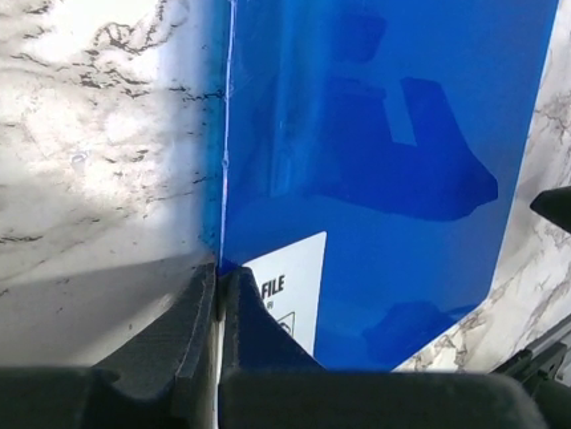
As seen in the photo, which lies farther from the camera: pixel x=498, y=90 or pixel x=16, y=315? Pixel x=498, y=90
Distance from pixel x=387, y=312 to pixel x=137, y=88? About 17.4 cm
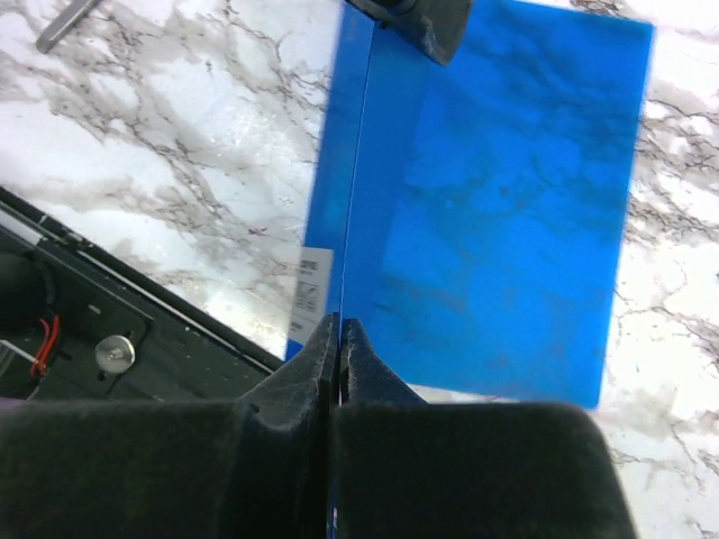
Distance from pixel x=545, y=228 to pixel x=14, y=197? About 42.3 cm
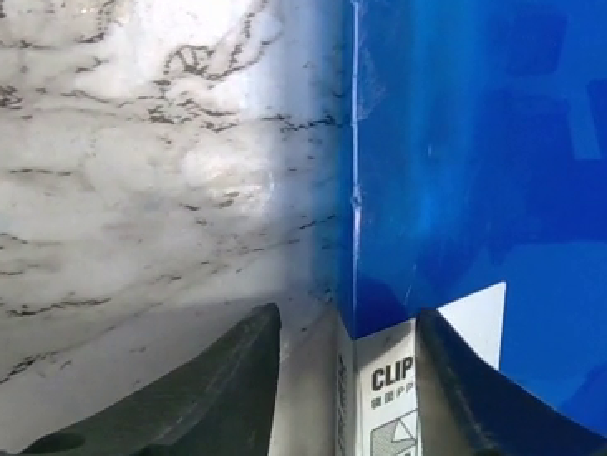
Distance from pixel x=388, y=232 to pixel x=493, y=342? About 6.0 cm
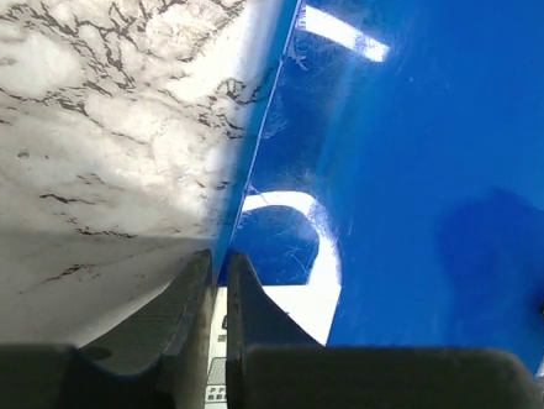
Distance from pixel x=30, y=227 to pixel x=385, y=326? About 17.5 cm
